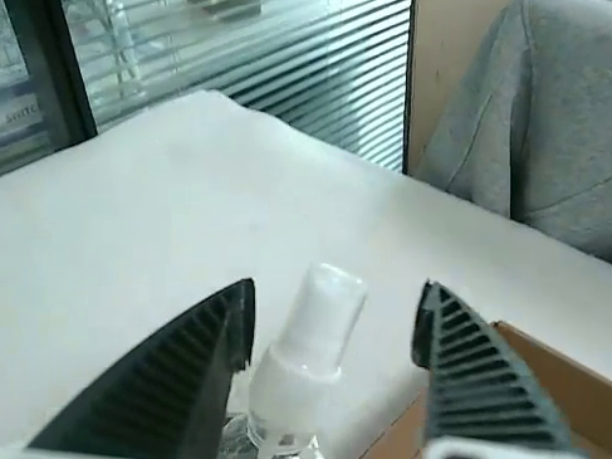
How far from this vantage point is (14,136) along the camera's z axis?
73.2cm

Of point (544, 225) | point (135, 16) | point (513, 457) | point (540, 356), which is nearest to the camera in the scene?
point (513, 457)

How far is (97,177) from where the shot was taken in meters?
0.603

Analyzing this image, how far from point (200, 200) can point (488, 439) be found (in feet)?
1.710

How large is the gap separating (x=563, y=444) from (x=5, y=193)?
2.034 ft

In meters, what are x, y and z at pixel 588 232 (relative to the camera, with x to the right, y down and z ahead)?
(0.244, 0.002, 0.495)

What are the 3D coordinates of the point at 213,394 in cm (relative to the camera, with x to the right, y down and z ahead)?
(-1.7, 3.0, 10.6)

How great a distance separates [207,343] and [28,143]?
0.746m

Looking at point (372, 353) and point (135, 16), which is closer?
point (372, 353)

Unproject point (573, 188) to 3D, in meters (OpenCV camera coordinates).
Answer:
(0.227, -0.035, 0.483)

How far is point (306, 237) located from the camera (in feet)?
1.722

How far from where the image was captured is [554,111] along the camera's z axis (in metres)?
0.465

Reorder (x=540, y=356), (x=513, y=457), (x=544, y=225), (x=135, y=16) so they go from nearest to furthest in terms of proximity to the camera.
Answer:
(x=513, y=457) < (x=540, y=356) < (x=544, y=225) < (x=135, y=16)

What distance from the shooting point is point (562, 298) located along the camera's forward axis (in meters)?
0.466

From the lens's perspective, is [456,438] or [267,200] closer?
[456,438]

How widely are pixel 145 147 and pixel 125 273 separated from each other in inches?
8.54

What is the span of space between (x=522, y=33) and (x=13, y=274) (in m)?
0.472

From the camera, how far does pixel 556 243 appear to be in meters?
0.516

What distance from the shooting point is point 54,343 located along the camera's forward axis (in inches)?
16.92

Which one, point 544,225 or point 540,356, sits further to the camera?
point 544,225

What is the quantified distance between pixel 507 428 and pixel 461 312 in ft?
0.100

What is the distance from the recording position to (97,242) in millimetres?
520

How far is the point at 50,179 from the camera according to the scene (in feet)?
1.983
